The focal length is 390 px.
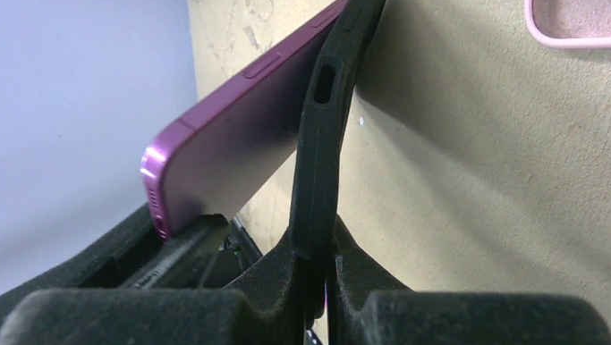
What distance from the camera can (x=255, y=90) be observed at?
0.127 meters

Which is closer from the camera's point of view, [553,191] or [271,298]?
[271,298]

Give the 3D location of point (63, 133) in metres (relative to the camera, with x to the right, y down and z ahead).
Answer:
(-0.386, -0.062, 0.633)

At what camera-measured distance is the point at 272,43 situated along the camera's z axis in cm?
33.8

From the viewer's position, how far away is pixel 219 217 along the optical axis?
14.2 cm

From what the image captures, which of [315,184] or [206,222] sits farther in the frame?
[206,222]

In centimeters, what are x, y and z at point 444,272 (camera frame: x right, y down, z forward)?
(7.1, 5.1, 19.3)

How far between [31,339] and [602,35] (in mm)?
145

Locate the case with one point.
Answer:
(321,140)

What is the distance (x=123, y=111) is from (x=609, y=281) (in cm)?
68.3

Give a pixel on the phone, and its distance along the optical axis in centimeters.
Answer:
(239,131), 13.2 centimeters

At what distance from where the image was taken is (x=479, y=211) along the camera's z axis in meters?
0.166

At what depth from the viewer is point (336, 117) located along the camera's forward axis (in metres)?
0.113

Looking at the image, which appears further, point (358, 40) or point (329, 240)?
point (358, 40)

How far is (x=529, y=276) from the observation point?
0.149 meters

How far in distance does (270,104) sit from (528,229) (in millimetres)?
109

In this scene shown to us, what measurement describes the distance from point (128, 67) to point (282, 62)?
586 millimetres

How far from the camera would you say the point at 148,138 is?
692 millimetres

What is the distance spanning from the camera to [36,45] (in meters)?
0.574
